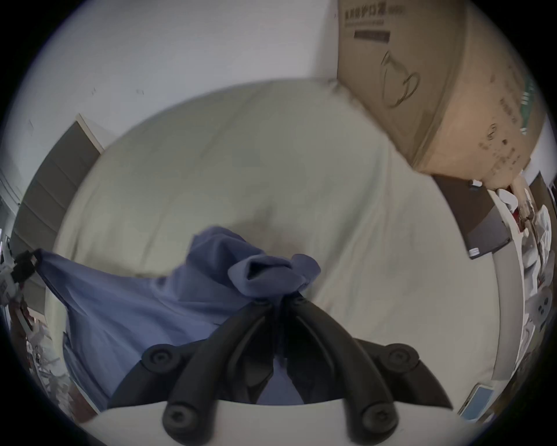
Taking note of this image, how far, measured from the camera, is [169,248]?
0.588 ft

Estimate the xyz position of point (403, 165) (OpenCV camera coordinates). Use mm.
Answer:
(211, -96, 214)

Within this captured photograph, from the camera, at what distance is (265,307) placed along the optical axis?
0.299 ft

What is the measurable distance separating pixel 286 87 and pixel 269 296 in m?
0.60

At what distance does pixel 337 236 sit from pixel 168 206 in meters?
0.24

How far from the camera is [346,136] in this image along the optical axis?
0.25 metres

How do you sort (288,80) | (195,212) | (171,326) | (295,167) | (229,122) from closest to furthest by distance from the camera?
(171,326) → (195,212) → (295,167) → (229,122) → (288,80)

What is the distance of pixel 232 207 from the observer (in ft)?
0.65

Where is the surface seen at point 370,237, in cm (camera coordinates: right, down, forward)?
(10.1, 1.6, 16.3)

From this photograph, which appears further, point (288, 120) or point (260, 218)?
point (288, 120)

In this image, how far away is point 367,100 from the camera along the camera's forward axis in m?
0.32

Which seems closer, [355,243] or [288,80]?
[355,243]

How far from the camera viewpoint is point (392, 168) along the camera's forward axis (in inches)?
8.30

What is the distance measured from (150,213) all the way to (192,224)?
9.9 centimetres

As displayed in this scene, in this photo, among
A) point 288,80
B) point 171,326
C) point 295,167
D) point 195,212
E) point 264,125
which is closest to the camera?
point 171,326

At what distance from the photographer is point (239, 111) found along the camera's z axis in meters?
0.35

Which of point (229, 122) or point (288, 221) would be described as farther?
point (229, 122)

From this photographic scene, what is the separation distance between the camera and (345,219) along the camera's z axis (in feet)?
0.58

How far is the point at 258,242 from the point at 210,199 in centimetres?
9.5

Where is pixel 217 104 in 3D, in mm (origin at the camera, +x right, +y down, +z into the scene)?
(-190, -368, 405)

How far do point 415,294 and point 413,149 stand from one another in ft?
0.76

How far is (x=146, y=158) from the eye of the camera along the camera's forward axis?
0.31 meters

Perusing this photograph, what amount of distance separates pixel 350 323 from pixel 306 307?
79 millimetres
